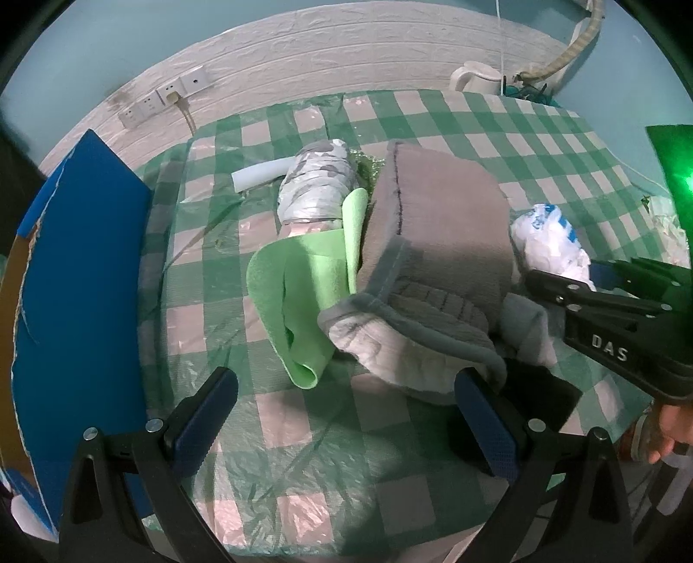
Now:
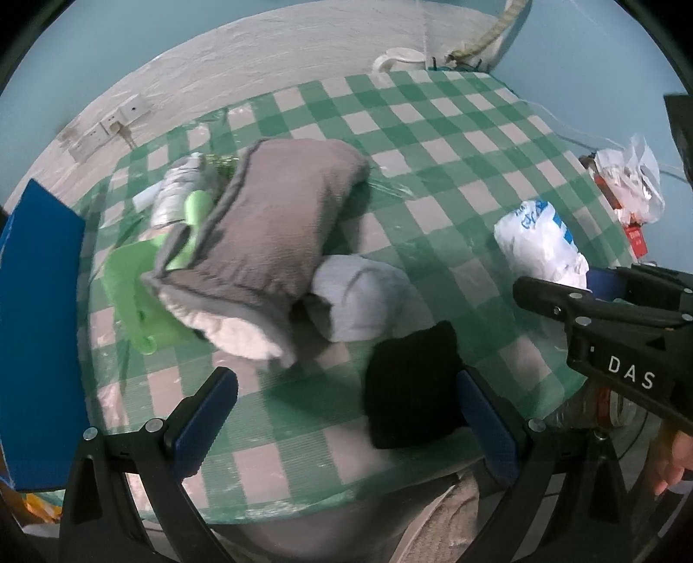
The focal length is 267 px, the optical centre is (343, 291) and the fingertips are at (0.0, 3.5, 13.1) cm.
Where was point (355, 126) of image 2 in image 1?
[478, 148]
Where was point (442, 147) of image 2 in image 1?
[552, 187]
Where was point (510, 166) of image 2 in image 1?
[601, 216]
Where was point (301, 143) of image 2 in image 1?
[441, 157]
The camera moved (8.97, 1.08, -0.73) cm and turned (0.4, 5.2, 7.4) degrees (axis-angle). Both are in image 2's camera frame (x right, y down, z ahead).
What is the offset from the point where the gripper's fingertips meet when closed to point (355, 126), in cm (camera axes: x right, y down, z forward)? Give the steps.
Same point in image 1: (478, 148)
Lens distortion: too large to triangulate
Estimated depth: about 24.6 cm
Right of the camera: about 1.3 cm
Down from the camera: about -17.7 cm
From the fingertips = (right, down, depth) - fingertips = (1.3, -17.7, 24.6) - (0.0, 3.5, 13.1) = (1.3, -21.2, 11.5) cm
Between the fingers? no
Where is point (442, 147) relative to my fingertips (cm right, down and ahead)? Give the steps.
Same point in image 1: (552, 187)
Lens distortion: too large to triangulate
Estimated depth: about 23.6 cm
Right of the camera: about 10.4 cm
Down from the camera: about -15.2 cm
From the fingertips = (right, down, depth) - fingertips = (10.4, -15.2, 23.6) - (0.0, 3.5, 13.1) = (10.4, -18.7, 10.5) cm
Between the fingers? no
